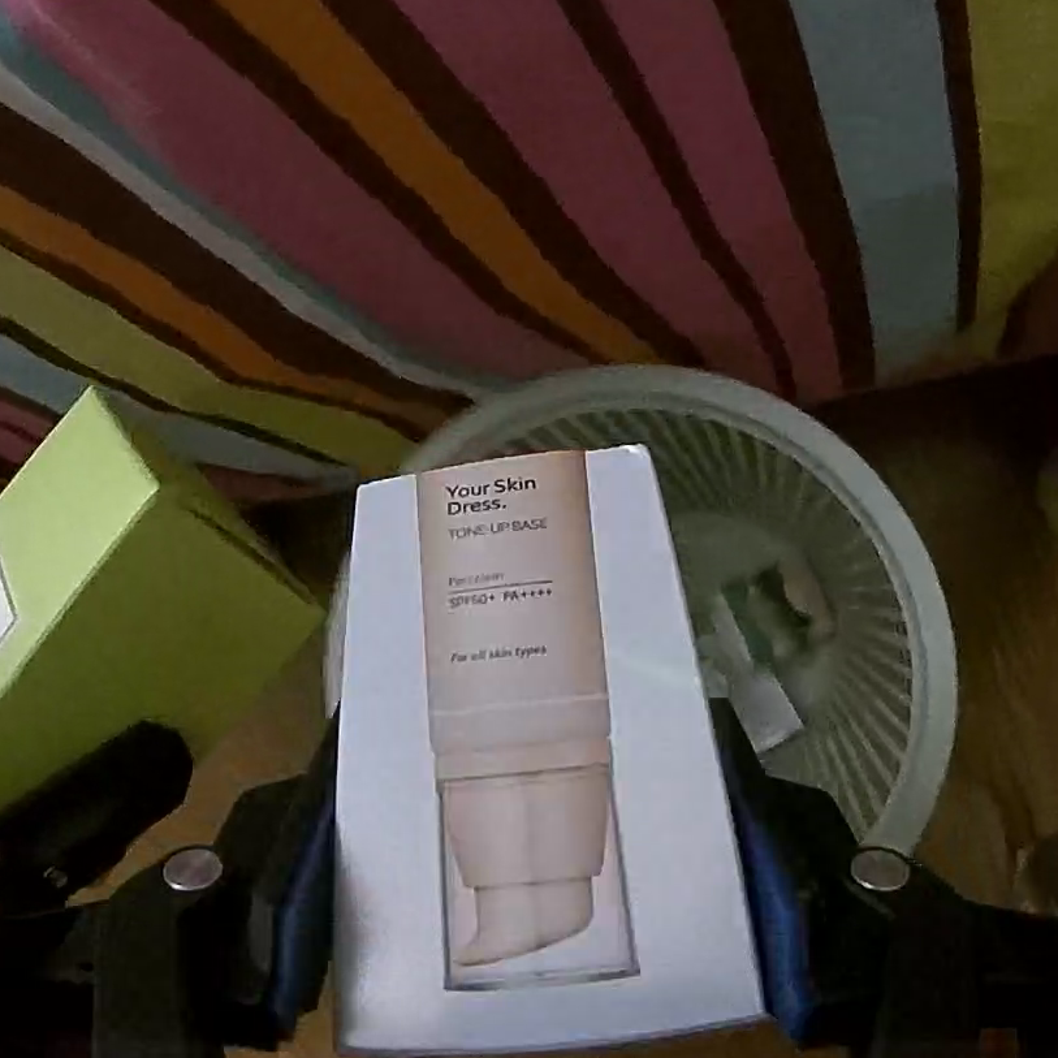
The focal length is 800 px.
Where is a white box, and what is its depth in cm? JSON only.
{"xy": [551, 957], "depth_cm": 8.0}
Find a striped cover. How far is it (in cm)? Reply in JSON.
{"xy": [298, 52], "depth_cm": 11.1}
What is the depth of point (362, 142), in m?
0.134
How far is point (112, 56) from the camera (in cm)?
10.2
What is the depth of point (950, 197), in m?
0.156
